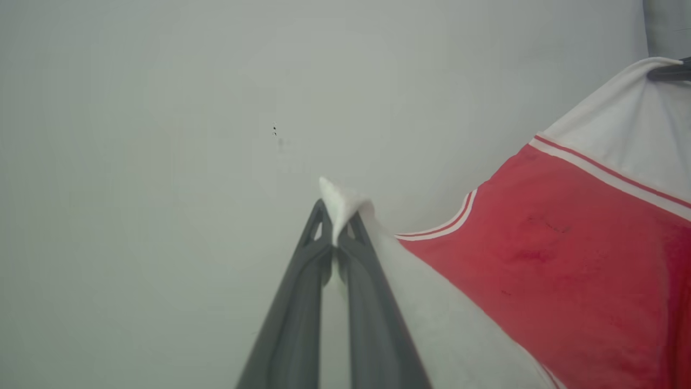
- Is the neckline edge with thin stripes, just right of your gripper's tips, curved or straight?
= Curved
- What is the true 3D distance from the spot at [216, 108] to the spot at [263, 98]? I need it in m. Just the number.
= 0.083
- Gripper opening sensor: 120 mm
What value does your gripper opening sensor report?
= 120 mm
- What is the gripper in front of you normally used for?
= It is used for grasping and holding objects.
- Give me the depth of the spot at [216, 108]. I need it in m. Just the number.
= 0.468
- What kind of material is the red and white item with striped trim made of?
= Fabric
